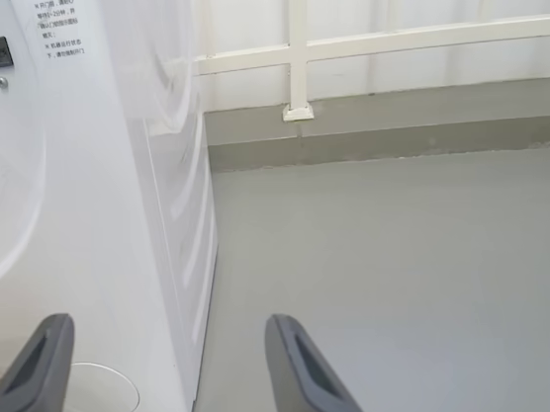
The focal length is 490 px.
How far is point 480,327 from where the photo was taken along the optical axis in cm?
70.3

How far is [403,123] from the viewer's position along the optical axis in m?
1.171

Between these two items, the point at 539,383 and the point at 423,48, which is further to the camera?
the point at 423,48

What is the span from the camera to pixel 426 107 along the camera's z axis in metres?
1.238

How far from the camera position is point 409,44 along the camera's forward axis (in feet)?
3.784

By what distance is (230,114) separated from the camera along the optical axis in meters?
1.274

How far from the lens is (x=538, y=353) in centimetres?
66.0

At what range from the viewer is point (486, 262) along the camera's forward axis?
0.837 meters

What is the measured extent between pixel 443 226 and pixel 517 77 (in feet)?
1.820

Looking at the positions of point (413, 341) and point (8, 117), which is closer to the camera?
point (8, 117)

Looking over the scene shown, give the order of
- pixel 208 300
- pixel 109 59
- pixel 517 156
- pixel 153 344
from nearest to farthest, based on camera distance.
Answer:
pixel 109 59 → pixel 153 344 → pixel 208 300 → pixel 517 156

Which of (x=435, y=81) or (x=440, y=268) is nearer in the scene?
(x=440, y=268)

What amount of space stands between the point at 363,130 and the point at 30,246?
0.879 meters

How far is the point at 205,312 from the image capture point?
2.222 feet

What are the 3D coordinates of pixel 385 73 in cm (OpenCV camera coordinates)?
(24.8, -30.9, 127.4)

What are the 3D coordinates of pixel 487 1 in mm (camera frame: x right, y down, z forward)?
(417, -412, 1147)

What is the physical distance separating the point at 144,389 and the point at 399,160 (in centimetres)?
85.2

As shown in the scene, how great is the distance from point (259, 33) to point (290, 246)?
0.521m

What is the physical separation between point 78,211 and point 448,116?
3.193 feet

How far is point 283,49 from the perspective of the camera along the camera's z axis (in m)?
1.134

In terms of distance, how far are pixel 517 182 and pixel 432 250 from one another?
0.303 meters

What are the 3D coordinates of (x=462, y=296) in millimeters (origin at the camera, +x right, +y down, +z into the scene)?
(258, 131, 762)

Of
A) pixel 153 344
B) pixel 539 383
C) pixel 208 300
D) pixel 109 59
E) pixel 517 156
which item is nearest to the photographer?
pixel 109 59
